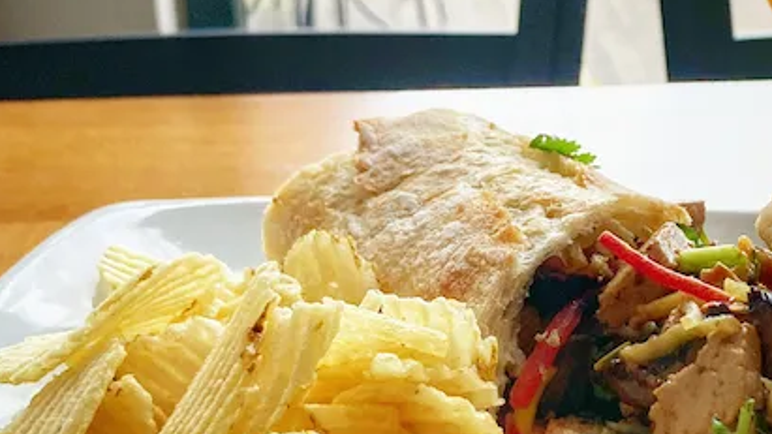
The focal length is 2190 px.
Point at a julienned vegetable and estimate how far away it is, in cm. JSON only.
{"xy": [660, 269], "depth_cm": 48.1}
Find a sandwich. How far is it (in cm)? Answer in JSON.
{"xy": [765, 404], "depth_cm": 43.6}
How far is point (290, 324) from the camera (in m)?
0.43
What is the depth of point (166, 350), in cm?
47.2
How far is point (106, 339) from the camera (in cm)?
47.1
